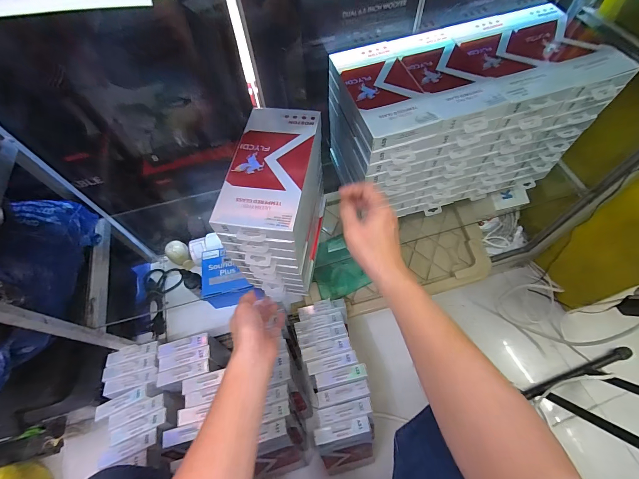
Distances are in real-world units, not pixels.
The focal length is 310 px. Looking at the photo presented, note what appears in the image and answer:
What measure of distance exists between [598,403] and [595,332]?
0.158 m

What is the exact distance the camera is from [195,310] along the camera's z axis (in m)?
0.819

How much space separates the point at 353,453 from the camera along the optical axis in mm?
611

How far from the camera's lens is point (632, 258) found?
0.624 m

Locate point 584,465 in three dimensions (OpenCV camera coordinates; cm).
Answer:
(58.3, 49.8, 67.4)

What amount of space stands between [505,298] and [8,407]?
3.669 feet

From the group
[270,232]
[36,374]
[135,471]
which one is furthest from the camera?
[36,374]

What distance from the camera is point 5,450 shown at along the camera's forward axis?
0.664 metres

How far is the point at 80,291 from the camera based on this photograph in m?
0.578

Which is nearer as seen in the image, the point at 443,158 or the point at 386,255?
the point at 386,255

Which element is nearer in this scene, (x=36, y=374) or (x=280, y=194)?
(x=280, y=194)

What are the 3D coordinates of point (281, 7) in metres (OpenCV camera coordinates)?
(-0.083, -0.516, 0.680)

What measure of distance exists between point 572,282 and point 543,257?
89 mm

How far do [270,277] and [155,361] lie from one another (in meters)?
0.362

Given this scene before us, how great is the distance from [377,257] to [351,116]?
0.238 metres

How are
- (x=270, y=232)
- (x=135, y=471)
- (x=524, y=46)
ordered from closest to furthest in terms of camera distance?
(x=270, y=232) → (x=135, y=471) → (x=524, y=46)

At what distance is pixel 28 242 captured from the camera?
0.525 metres

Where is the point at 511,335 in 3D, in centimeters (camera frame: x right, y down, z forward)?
(49.9, 25.0, 79.7)

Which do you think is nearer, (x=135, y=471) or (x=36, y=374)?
(x=135, y=471)

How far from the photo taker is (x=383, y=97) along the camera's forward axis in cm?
45.0

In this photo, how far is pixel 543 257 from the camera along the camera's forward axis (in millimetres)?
791

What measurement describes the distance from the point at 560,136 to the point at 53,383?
101.2 cm

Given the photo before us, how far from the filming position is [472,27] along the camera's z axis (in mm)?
520
